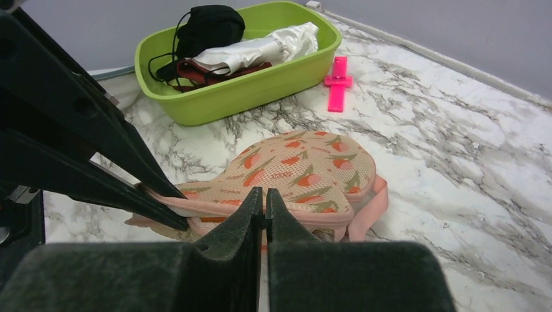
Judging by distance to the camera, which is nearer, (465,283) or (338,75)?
(465,283)

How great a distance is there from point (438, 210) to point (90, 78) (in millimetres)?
362

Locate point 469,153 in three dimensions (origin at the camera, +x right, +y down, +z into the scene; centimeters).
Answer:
(26.5, -0.6, 38.8)

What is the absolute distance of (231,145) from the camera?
0.45 m

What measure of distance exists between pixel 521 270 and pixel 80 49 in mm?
821

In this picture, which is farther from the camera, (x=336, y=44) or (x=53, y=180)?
(x=336, y=44)

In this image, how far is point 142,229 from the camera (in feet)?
1.18

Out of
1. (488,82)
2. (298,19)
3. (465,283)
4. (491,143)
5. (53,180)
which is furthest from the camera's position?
(298,19)

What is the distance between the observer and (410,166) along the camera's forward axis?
1.257 ft

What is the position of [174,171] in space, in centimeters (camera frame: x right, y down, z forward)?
(-15.5, 2.0, 42.2)

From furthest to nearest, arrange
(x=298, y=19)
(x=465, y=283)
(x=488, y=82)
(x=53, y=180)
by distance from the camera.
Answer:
1. (x=298, y=19)
2. (x=488, y=82)
3. (x=465, y=283)
4. (x=53, y=180)

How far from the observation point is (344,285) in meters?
0.03

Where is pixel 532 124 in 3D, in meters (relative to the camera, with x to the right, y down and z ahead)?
(0.376, -0.050, 0.412)

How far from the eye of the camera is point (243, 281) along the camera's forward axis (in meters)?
0.06

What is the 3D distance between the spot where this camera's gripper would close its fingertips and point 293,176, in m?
0.05

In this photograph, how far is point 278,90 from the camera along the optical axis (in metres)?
0.48

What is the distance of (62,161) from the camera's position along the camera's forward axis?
12.2 cm

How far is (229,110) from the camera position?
18.86 inches

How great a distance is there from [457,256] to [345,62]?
401 millimetres

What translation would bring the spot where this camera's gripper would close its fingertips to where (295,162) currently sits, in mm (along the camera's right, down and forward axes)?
(19, -15, 59)

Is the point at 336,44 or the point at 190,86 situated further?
the point at 190,86

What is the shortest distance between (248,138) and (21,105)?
1.140 ft

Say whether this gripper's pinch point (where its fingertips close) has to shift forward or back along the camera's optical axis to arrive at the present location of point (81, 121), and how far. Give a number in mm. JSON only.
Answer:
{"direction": "back", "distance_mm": 26}

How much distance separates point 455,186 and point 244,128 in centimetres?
31.6

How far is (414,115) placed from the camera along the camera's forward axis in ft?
1.48

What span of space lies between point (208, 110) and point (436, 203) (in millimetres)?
353

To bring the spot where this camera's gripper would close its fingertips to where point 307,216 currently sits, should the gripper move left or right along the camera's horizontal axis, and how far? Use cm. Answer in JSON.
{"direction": "right", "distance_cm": 2.5}
